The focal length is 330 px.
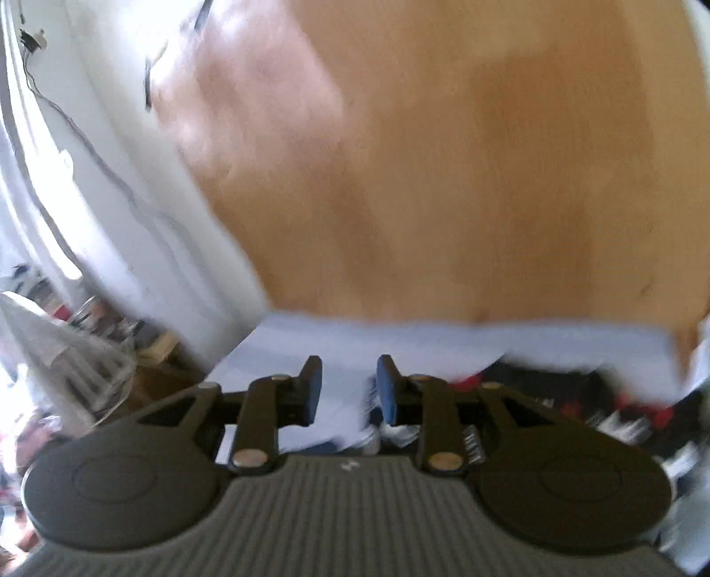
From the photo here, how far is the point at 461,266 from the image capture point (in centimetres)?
33.6

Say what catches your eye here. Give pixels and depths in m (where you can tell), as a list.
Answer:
- clear container (80,355)
- dark patterned garment (577,391)
- pale cloth (444,342): 0.406 m

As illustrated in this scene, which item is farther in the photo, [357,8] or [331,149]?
[331,149]

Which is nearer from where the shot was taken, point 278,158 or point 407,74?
point 407,74

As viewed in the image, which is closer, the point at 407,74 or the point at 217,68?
the point at 407,74

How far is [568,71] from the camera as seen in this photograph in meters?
0.156

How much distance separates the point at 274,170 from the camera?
1.238 feet

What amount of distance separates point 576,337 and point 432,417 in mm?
341

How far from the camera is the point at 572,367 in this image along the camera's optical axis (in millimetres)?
295

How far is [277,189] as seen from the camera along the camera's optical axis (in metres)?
0.399

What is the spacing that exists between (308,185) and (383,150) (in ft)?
0.369

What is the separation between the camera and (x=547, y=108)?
0.609ft

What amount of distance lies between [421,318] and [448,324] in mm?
37

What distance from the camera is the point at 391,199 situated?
1.062ft

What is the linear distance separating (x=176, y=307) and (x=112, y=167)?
0.372 meters

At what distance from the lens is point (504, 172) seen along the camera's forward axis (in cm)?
24.2

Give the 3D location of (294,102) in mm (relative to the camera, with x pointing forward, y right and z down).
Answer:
(297, -56, -196)

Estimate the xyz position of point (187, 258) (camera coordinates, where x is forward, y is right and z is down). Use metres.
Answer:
(0.696, -0.369, -0.082)
